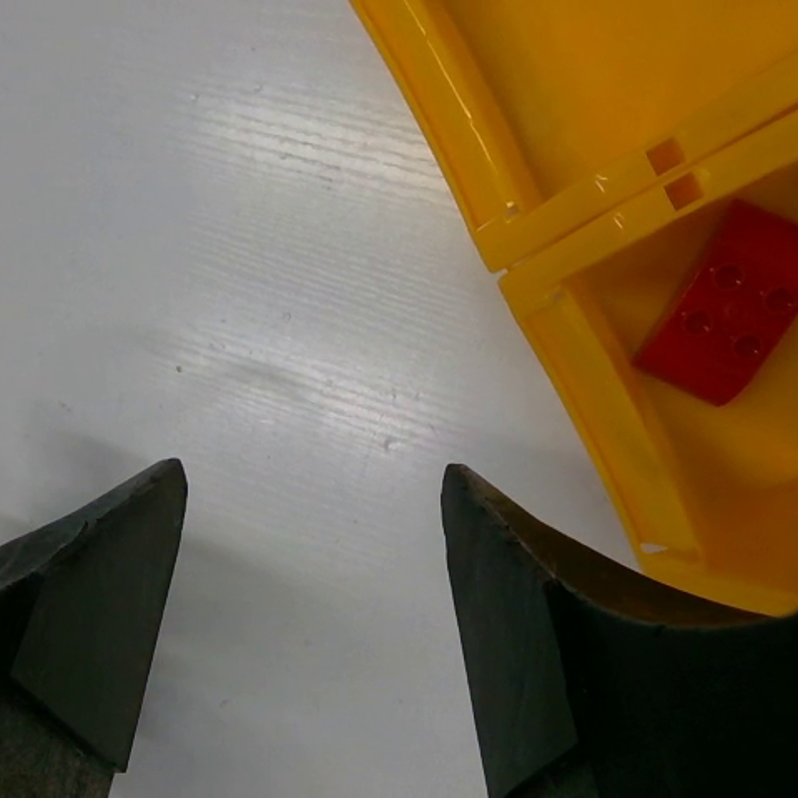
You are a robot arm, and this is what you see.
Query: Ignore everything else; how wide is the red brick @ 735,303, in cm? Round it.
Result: ~3 centimeters
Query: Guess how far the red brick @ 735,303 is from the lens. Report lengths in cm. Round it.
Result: ~20 centimeters
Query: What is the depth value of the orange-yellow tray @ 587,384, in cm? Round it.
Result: ~21 centimeters
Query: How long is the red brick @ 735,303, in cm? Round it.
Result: ~6 centimeters
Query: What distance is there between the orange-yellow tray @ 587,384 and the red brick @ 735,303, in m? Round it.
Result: ~0.05 meters
